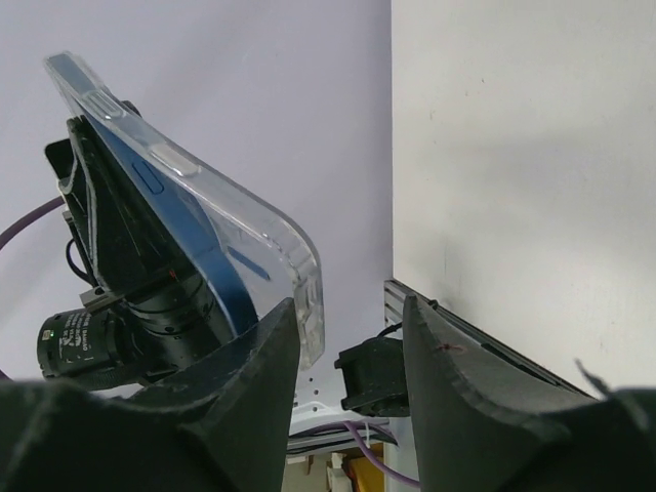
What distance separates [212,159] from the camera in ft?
2.422

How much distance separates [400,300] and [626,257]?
0.460 m

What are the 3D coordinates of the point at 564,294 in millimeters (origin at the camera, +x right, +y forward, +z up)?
(196, 353, -40)

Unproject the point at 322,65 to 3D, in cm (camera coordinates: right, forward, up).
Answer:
(-0.9, 75.1, 30.6)

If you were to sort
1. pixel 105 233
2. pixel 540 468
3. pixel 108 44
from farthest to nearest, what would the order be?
pixel 108 44, pixel 105 233, pixel 540 468

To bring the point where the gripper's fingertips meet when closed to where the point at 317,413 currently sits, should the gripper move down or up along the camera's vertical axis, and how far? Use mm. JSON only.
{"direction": "down", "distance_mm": 168}

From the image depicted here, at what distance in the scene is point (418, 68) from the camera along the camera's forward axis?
0.626m

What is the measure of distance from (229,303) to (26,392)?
8.7cm

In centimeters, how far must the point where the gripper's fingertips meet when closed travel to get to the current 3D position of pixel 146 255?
11.6

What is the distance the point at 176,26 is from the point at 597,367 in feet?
2.411

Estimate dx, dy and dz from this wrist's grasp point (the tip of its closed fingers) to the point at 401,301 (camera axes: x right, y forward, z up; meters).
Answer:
(0.113, 0.577, -0.073)

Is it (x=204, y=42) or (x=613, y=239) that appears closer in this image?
(x=613, y=239)

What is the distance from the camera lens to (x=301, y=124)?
0.755 meters

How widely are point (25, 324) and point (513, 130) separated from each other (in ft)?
2.440

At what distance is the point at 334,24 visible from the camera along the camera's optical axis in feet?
2.455

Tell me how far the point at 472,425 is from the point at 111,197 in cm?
18.3

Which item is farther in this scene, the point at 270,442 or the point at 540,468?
the point at 270,442

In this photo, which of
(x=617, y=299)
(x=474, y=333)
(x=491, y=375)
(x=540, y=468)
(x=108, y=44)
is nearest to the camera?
(x=540, y=468)

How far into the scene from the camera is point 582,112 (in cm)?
32.3

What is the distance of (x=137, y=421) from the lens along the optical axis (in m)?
0.043

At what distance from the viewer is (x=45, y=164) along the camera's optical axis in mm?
697

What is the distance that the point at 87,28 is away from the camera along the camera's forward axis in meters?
0.693

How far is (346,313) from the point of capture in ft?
2.640

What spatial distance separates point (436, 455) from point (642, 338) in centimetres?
27.2

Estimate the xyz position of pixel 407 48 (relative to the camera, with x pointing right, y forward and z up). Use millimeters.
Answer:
(121, 664, 299)

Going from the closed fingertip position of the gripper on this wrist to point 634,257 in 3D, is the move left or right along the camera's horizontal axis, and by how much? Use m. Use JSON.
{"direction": "right", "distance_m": 0.198}

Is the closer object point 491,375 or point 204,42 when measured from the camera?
point 491,375
